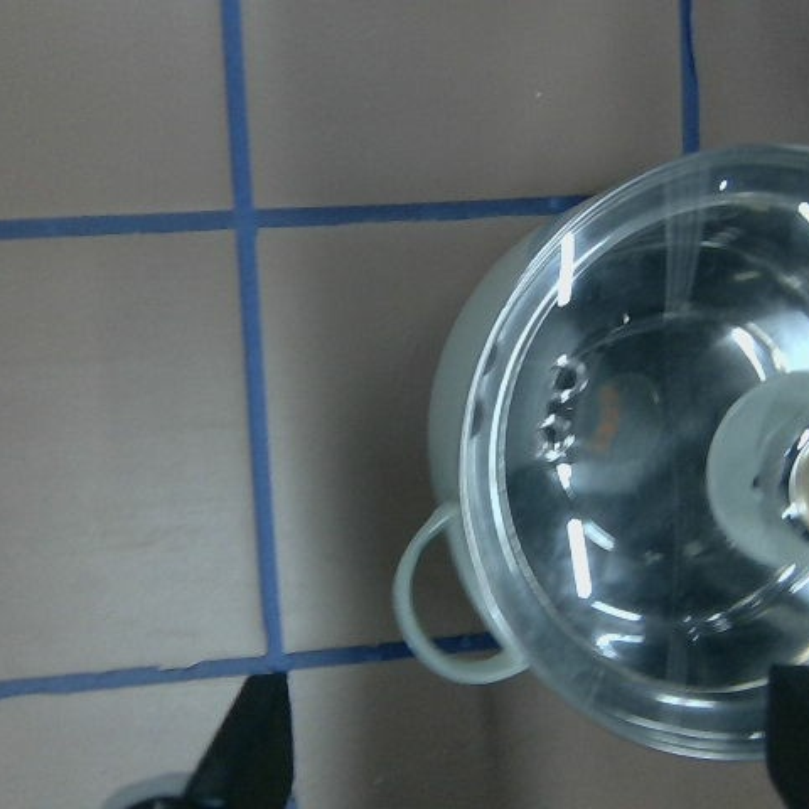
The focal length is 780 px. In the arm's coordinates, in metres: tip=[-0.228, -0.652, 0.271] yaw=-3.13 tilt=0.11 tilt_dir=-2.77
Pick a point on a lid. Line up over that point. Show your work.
Lid: pixel (728, 471)
Spot straight below the gripper: (455, 531)
Error right in the image ≈ 0.118 m
Error up in the image ≈ 0.018 m
Image right, in the arm's axes = (cos(yaw), sin(yaw)) = (cos(-3.13), sin(-3.13)) = (-1.000, -0.012)
Image up, in the arm's axes = (-sin(yaw), cos(yaw)) = (0.012, -1.000)
Move = error right · image right + error up · image up = 0.118 · (-1.000, -0.012) + 0.018 · (0.012, -1.000) = (-0.118, -0.019) m
New position = tip + move = (-0.228, -0.652) + (-0.118, -0.019) = (-0.346, -0.671) m
Length of the move = √((-0.118)² + (-0.019)²) = 0.120 m
Lined up to begin with (within 0.02 m)? 0.120 ≥ 0.02, so no
